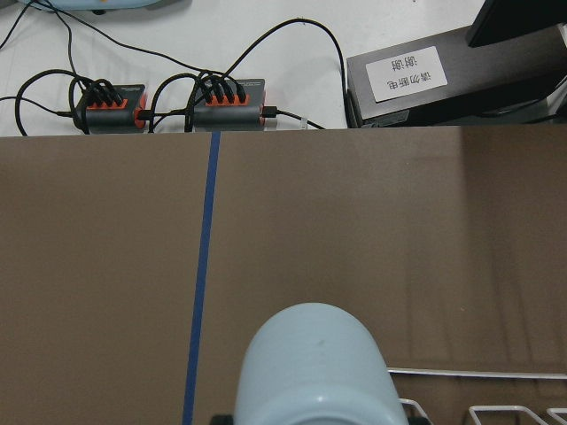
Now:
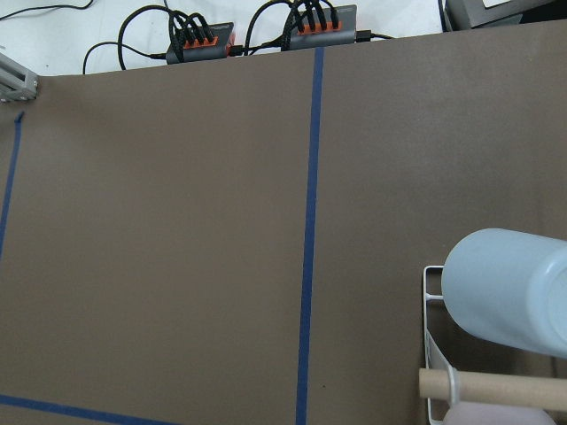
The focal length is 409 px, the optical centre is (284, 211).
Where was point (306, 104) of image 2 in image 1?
[199, 189]
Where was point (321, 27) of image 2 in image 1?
[227, 100]
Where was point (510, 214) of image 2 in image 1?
[382, 313]
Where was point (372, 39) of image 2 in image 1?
[278, 116]
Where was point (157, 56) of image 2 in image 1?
[64, 113]
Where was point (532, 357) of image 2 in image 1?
out of view
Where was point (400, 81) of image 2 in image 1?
[290, 173]
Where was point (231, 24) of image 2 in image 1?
[142, 86]
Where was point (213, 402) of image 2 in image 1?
out of view
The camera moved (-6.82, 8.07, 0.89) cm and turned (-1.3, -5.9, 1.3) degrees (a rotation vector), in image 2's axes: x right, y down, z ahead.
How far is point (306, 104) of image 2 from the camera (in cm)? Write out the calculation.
In image 1: (199, 189)
Lens distortion: small
Corrected for the turn = (199, 189) rotated by (1.3, 5.9, -1.3) degrees = (242, 182)
Disparity in y = 182 - 104 = 78 px
Pixels from centre = 182 - 211 = -29 px
Depth = (focal length * move down - pixels from centre * move ahead) / disparity = (409 * 8.07 - (-29) * 0.89) / 78 = (3300.63 - (-25.81)) / 78 = 3326.44 / 78 = 42.6 cm
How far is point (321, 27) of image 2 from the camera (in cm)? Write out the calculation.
In image 1: (227, 100)
Lens distortion: small
Corrected for the turn = (227, 100) rotated by (1.3, 5.9, -1.3) degrees = (267, 92)
Disparity in y = 92 - 27 = 65 px
Pixels from centre = 92 - 211 = -119 px
Depth = (focal length * move down - pixels from centre * move ahead) / disparity = (409 * 8.07 - (-119) * 0.89) / 65 = (3300.63 - (-105.91)) / 65 = 3406.54 / 65 = 52.4 cm
